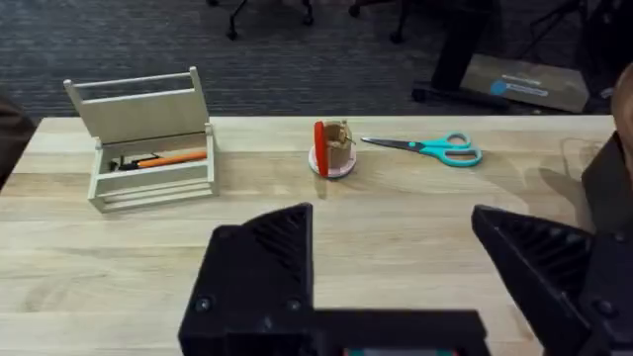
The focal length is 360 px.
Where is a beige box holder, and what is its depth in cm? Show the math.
Pixel: (139, 124)
Edges: (96, 144), (211, 125)
Size in pixels = sqrt((211 - 96)^2 + (144 - 125)^2) = 117 px
Real size ≈ 18.8 cm
Distance = focal length * real size / size in pixels = 360 * 18.8 / 117 = 57.8 cm
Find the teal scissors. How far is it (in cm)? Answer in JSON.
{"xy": [440, 148], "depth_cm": 63.1}
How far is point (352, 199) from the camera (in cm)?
58.4
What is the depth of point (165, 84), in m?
2.061
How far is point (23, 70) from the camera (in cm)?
217.2
